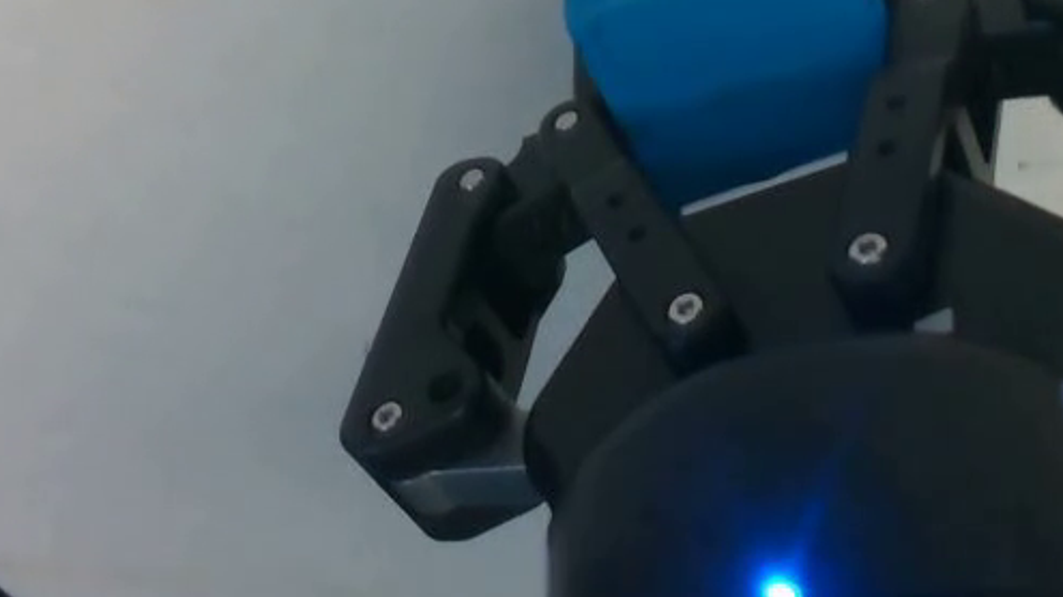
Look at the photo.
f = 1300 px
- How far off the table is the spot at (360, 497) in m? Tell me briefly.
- It's 0.000 m up.
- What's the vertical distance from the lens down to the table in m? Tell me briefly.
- It's 0.294 m up.
